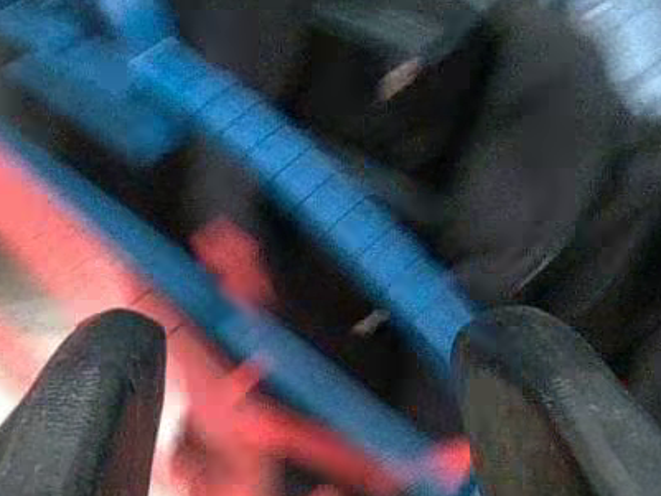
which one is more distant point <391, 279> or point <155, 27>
point <155, 27>
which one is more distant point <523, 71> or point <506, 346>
point <523, 71>
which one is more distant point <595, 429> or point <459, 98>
point <459, 98>
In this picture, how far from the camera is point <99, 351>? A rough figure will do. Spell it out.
seven centimetres
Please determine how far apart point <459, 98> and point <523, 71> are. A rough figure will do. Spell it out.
two centimetres
